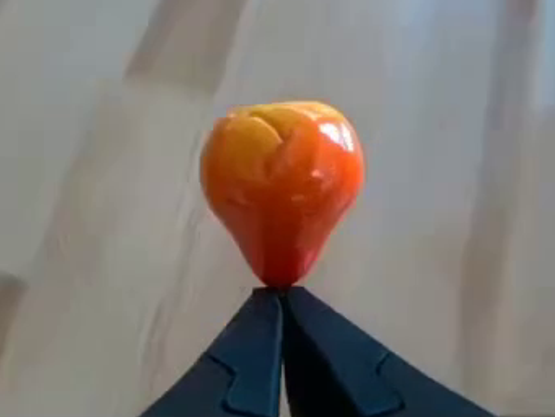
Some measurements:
> For this image, determine the depth of the spot at pixel (425, 261). Report lengths in centimeters. Leave out the unit.
15.4
> Which is farther out, the spot at pixel (397, 106) or the spot at pixel (163, 390)?
spot at pixel (397, 106)
> i need the depth for the spot at pixel (498, 294)
Report lengths in centimeters. Leave out the unit.
15.2
> What distance is the spot at pixel (524, 295) from the camera at, in centimeters? Leave out the unit.
15.2
> camera to the spot at pixel (183, 316) distance pls
Report lengths in centimeters. Leave out the unit.
14.7
